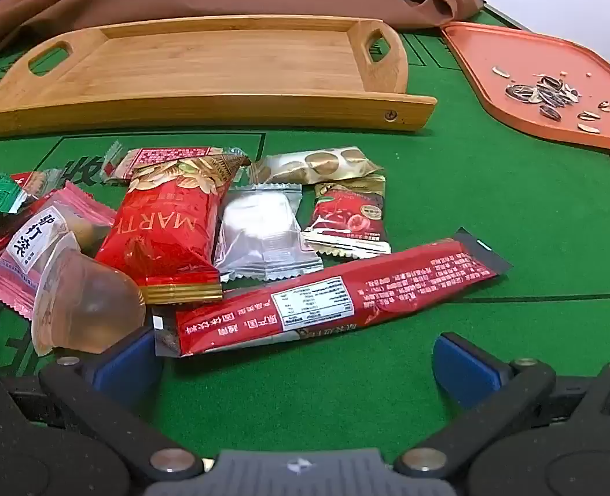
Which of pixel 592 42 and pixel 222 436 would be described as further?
pixel 592 42

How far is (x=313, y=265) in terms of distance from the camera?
18.0cm

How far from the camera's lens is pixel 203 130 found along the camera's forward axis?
11.44 inches

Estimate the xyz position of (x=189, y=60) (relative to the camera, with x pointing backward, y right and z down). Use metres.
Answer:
(-0.378, -0.111, -0.179)

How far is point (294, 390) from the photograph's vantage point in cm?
14.9

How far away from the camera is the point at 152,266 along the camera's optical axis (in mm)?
159

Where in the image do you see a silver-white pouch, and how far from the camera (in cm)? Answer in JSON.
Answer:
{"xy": [265, 234], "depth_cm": 18.4}

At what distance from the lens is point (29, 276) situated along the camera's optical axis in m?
0.161

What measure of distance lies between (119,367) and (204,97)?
21.7cm

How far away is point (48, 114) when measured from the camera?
27.6 centimetres

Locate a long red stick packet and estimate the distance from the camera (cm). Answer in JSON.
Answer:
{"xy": [335, 298], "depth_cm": 16.4}

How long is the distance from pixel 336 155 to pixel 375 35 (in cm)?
23.4

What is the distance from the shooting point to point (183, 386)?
0.486ft

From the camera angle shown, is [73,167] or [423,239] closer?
[423,239]

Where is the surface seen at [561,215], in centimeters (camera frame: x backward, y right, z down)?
(-23.2, 15.8, -1.9)

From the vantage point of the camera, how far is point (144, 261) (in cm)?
15.8

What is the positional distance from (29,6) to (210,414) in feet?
2.068

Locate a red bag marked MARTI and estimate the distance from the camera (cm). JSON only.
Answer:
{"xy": [167, 234], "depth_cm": 16.2}

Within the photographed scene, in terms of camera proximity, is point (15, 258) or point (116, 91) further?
point (116, 91)

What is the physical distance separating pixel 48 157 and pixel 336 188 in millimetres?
209
